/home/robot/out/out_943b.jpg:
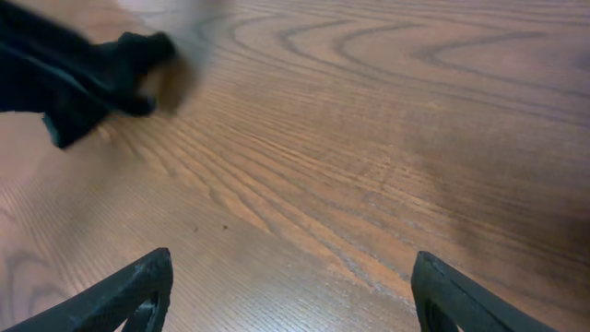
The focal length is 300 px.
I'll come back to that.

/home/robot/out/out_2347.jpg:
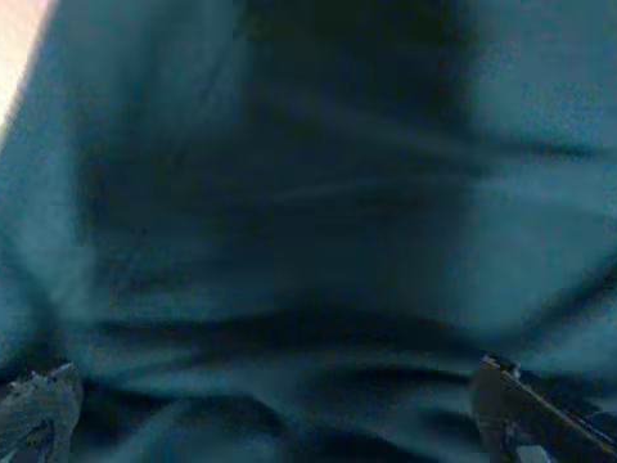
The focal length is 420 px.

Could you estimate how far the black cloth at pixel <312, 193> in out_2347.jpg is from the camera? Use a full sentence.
The camera's distance to the black cloth at pixel <312, 193> in out_2347.jpg comes out to 17.6 cm.
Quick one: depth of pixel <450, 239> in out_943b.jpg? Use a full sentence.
Seen from the camera, pixel <450, 239> in out_943b.jpg lies at a depth of 23.7 cm.
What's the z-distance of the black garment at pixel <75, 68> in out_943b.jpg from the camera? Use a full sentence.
The range from the camera to the black garment at pixel <75, 68> in out_943b.jpg is 38.7 cm.
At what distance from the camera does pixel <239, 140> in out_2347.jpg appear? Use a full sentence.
The z-distance from the camera to pixel <239, 140> in out_2347.jpg is 16.2 cm.
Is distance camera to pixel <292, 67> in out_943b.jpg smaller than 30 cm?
no
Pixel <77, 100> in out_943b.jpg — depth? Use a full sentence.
Pixel <77, 100> in out_943b.jpg lies at roughly 46.9 cm from the camera.
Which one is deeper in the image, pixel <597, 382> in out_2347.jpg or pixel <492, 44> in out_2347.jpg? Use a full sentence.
Of the pair pixel <492, 44> in out_2347.jpg and pixel <597, 382> in out_2347.jpg, the one farther out is pixel <597, 382> in out_2347.jpg.
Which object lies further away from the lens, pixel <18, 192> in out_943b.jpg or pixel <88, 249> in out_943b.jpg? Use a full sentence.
For pixel <18, 192> in out_943b.jpg versus pixel <88, 249> in out_943b.jpg, the deeper object is pixel <18, 192> in out_943b.jpg.
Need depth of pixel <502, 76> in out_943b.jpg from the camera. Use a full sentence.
The camera is separated from pixel <502, 76> in out_943b.jpg by 27.7 cm.
